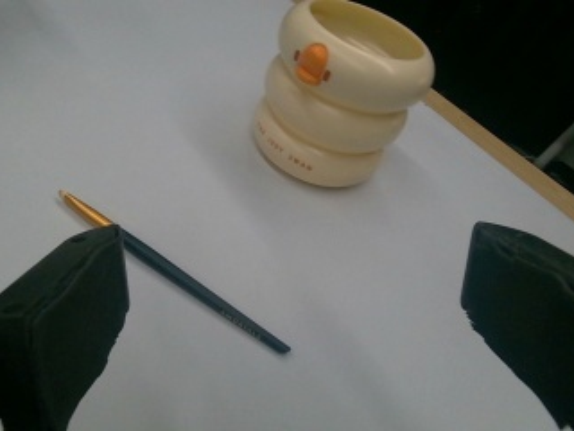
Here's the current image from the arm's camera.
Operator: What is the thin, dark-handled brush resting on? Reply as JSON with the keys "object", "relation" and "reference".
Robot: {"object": "brush", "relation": "on", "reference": "white table"}
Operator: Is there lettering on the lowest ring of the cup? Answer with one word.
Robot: Yes
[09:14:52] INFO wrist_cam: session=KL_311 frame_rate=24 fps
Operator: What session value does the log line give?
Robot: KL_311
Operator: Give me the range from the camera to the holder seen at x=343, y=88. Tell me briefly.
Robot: The depth of the holder seen at x=343, y=88 is 22.5 cm.
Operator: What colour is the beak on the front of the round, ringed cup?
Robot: orange
